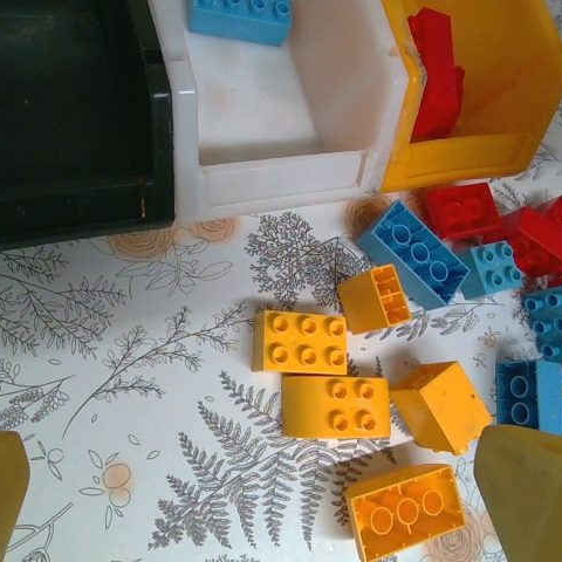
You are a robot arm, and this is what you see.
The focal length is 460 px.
Input: To bring the white rectangular plastic bin at (282, 128) to the blue studded plastic brick at (431, 272), should the robot move it toward the left or the right side of the image?
Output: Right.
Input: Relative to the gripper's fingertips, which is closer, the orange-yellow bin at (509, 47) or the black rectangular plastic bin at (20, 114)?
Output: The black rectangular plastic bin.
Input: With a forward move of 10 cm, do the fingertips end up beyond where they'd be level with the blue studded plastic brick at (431, 272)?
Output: No.
Input: From what you can see on screen, is the blue studded plastic brick at (431, 272) up or down from the orange-yellow bin at (509, 47)?
Output: Down.
Input: Should the gripper be moved down or up in the picture so that it moves toward the white rectangular plastic bin at (282, 128)?
Output: Up.
